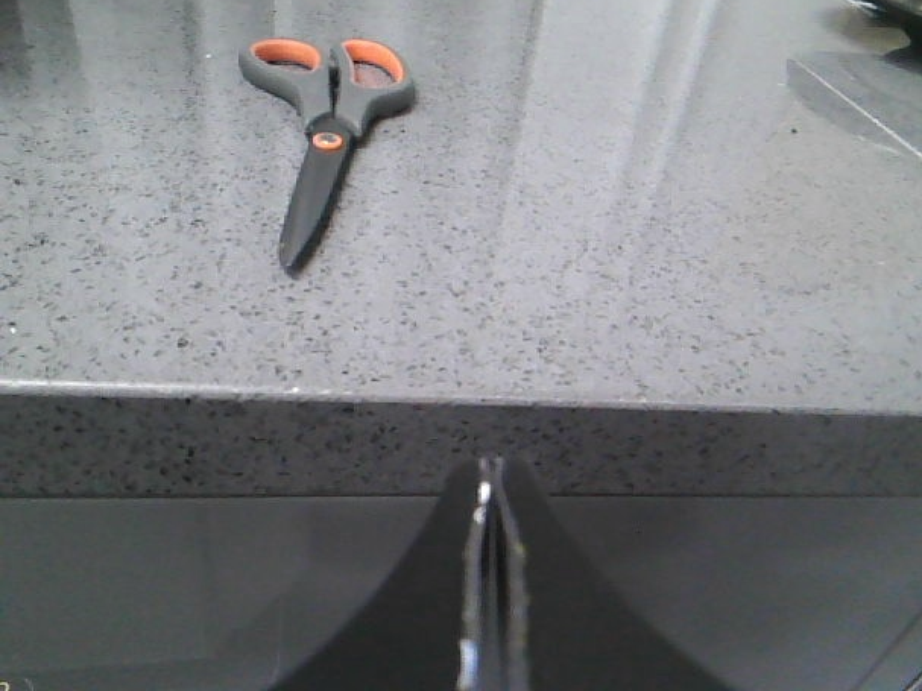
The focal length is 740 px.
[INFO] the scissors @ (327, 105) left-right relation to gripper: left
[INFO] tool tip to the scissors @ (327, 105) along axis (cm): 22.3
[INFO] tool-frame up/down offset to the scissors @ (327, 105) (cm): 4.2 up
